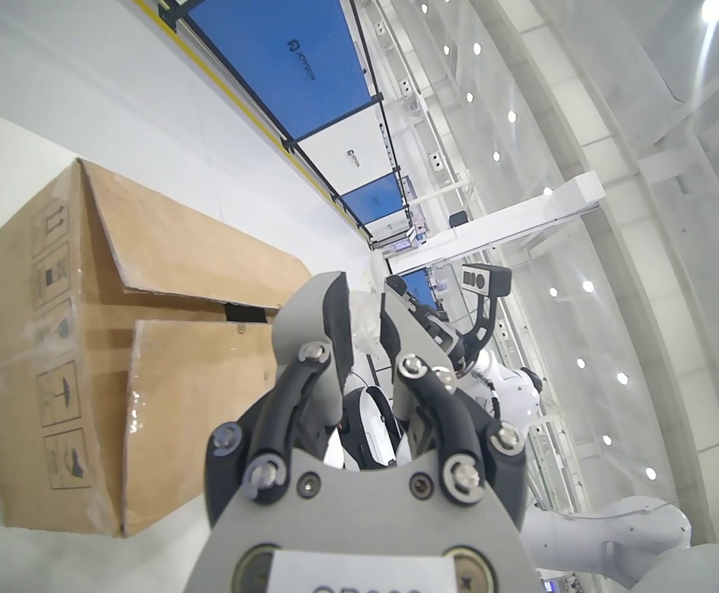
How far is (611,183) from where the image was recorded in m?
4.168

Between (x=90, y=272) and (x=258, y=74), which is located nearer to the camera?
(x=90, y=272)

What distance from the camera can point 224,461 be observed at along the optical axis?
2.57 inches

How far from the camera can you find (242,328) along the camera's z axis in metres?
0.223

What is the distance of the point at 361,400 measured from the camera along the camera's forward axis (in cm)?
183.7

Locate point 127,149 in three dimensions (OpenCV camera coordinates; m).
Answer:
(-0.971, -0.592, 1.020)

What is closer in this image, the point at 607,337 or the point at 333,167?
the point at 333,167

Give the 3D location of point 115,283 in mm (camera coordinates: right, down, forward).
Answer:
(-164, -8, 167)

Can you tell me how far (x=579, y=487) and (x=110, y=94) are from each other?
9.502 metres

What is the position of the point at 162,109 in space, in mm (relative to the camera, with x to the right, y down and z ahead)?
(-1039, -939, 1274)

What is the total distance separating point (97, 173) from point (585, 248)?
672.6 cm

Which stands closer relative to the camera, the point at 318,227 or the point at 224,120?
the point at 224,120

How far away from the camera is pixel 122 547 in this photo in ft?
0.749

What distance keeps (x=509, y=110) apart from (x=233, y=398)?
746.9 centimetres

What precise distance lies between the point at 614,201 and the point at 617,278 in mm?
1339

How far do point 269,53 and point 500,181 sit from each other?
6077mm

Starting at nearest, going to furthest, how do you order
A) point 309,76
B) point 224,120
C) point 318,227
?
point 224,120, point 309,76, point 318,227

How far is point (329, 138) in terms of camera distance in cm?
289.3

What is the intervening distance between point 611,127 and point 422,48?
16.575ft

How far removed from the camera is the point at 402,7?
6159 mm

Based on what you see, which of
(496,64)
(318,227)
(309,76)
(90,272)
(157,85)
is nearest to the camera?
(90,272)

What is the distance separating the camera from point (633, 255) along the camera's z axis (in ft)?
13.304

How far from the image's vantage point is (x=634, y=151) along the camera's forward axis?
13.008 ft
